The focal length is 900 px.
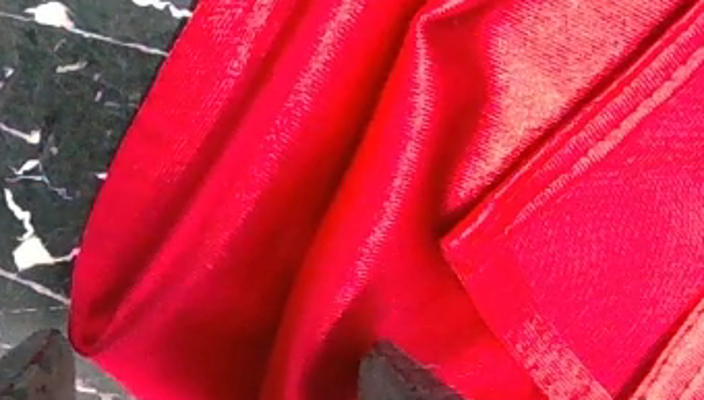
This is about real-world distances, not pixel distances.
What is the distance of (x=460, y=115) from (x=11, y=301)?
80 millimetres

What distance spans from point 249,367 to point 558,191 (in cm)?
5.9

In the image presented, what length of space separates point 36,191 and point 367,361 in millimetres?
59

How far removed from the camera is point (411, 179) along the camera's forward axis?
5.64 inches

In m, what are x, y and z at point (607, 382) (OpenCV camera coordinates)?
(0.046, 0.034, 0.172)

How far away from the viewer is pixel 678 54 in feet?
0.50

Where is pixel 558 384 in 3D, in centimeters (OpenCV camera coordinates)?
(3.7, 3.4, 16.9)

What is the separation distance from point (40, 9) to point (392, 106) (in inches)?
2.16

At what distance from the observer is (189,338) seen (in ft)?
0.48

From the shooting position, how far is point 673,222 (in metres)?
0.16

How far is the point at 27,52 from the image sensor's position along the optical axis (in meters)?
0.13

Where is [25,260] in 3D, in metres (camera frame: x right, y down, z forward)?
(-0.055, 0.010, 0.143)

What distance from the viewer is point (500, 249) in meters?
0.15

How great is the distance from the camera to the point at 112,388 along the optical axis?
0.16m

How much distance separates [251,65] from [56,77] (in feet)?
0.10

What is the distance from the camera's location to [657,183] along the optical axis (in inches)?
6.30

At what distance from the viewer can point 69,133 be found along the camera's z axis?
0.452 feet

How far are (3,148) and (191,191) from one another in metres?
0.03
